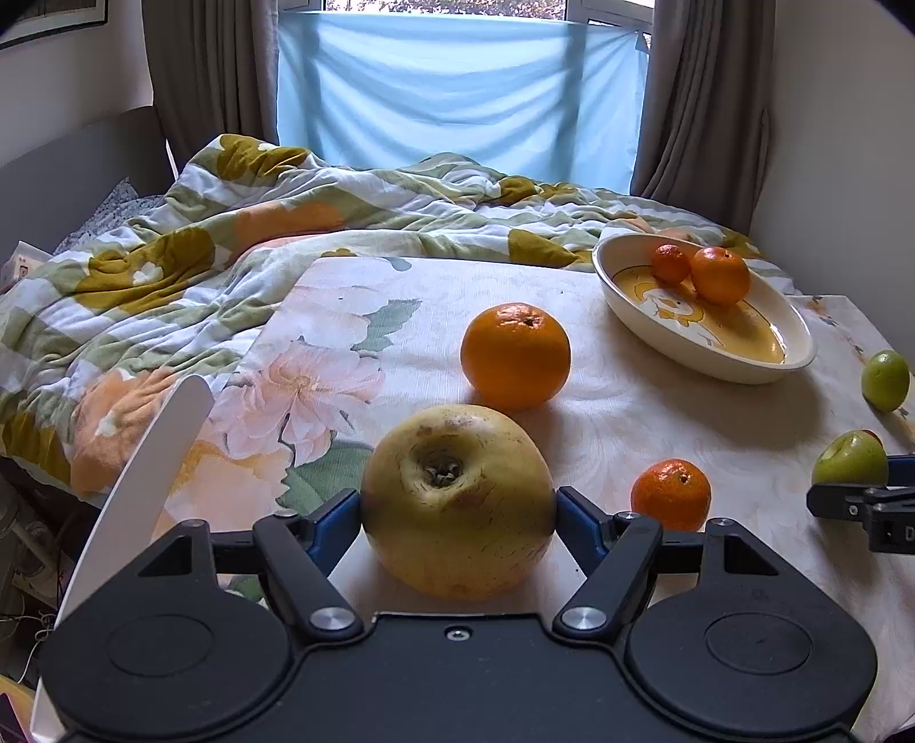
Does the large orange at pixel (516, 354) exceed the width that fits between gripper fingers opened to 3 centimeters?
yes

In the photo, is the cream oval bowl at pixel (627, 251) further right or further left than the yellow apple?
right

Destination is the large orange at pixel (516, 354). Moving the cream oval bowl at pixel (627, 251) there: closer to the camera or farther from the camera?
closer

in the picture, is the large orange at pixel (516, 354) down or up relative to the yellow apple?
up

What depth direction, closer to the camera or farther from it, takes the cream oval bowl at pixel (627, 251) to the yellow apple?
closer

Is a gripper opening of 4 centimeters too small to fit around the yellow apple?
yes

